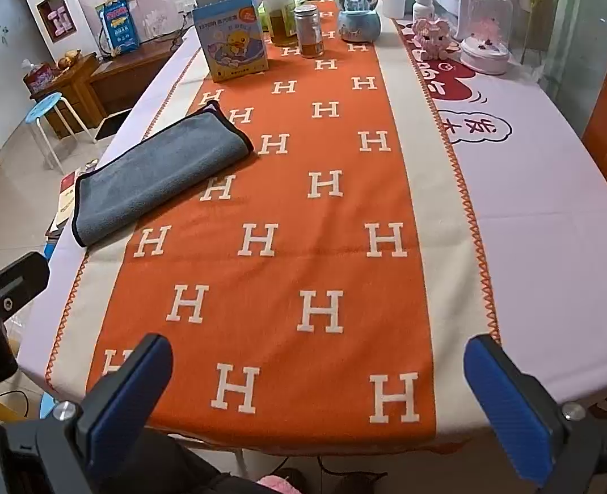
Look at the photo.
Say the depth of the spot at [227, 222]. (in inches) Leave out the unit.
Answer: 17.1
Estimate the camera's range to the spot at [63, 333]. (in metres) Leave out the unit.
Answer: 0.375
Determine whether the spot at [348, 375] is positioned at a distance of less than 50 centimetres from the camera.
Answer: yes
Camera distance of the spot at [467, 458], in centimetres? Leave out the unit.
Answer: 82.4
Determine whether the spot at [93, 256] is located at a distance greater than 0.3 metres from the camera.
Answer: yes
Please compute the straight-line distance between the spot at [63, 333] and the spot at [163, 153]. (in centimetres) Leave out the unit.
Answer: 32.5
